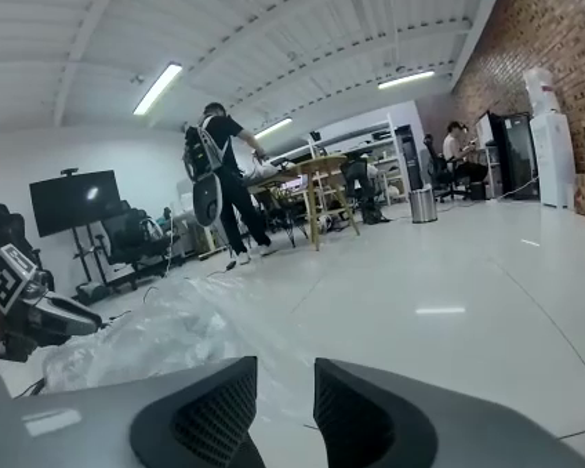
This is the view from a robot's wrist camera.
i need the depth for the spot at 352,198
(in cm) Roughly 401.1 cm from the viewpoint.
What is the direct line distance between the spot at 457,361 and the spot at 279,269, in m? I get 1.173 m.
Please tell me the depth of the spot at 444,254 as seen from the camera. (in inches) I'd say 36.0 in.
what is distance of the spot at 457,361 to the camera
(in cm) Its depth is about 31.9 cm.
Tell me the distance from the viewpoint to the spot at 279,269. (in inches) Approximately 55.4 in.
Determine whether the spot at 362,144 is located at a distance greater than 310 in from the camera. no
